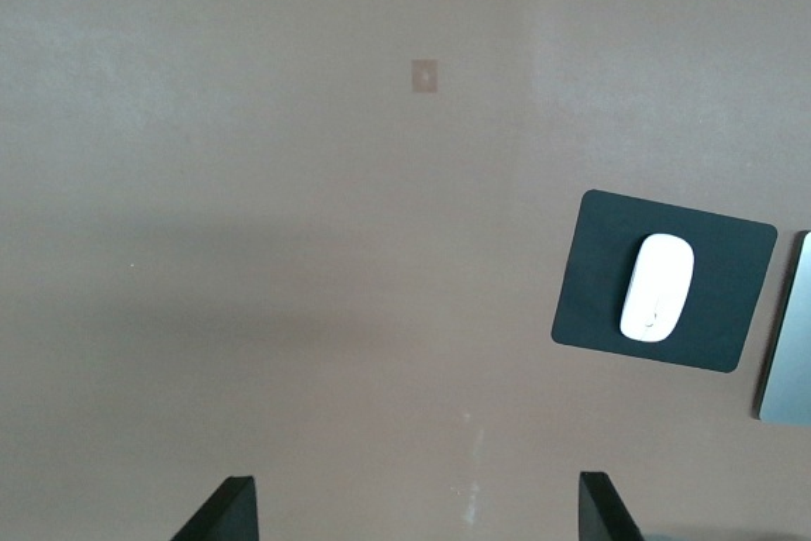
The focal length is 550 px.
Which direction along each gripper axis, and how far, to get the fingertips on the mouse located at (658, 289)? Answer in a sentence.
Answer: I'd say 0.213 metres right, 0.017 metres up and 0.383 metres forward.
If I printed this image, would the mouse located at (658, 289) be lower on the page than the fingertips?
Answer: No.
